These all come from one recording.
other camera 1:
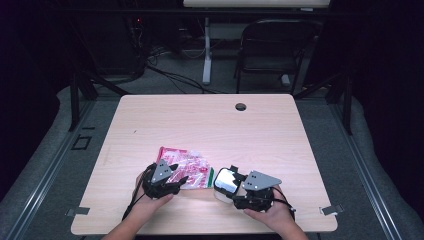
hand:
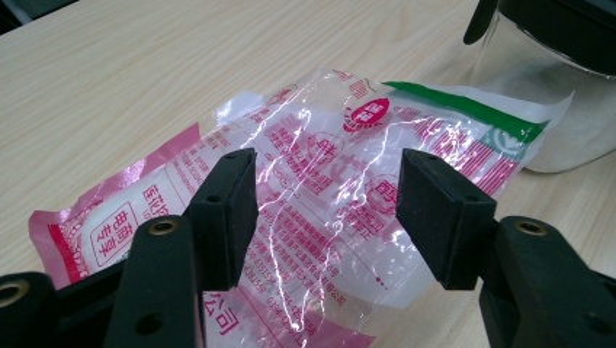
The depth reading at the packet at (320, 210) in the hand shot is 141 mm.
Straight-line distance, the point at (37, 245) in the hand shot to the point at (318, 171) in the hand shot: 146 mm.
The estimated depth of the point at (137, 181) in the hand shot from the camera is 172 mm.
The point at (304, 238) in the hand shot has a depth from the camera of 135 mm.
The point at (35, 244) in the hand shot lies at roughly 158 mm from the camera.
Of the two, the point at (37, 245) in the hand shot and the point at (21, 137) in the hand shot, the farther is the point at (21, 137) in the hand shot.
